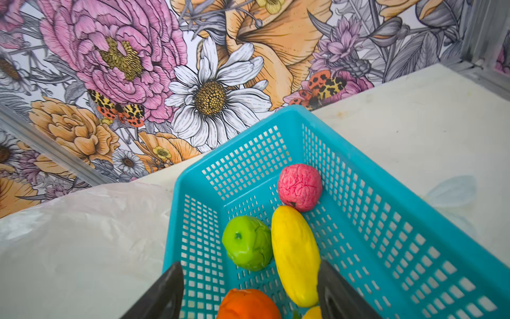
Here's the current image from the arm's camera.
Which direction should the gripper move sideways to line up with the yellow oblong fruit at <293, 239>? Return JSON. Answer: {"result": "right"}
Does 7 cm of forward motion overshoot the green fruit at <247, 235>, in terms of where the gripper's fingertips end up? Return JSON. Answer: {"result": false}
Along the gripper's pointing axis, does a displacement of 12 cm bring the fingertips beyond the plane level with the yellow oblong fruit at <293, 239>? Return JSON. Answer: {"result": true}
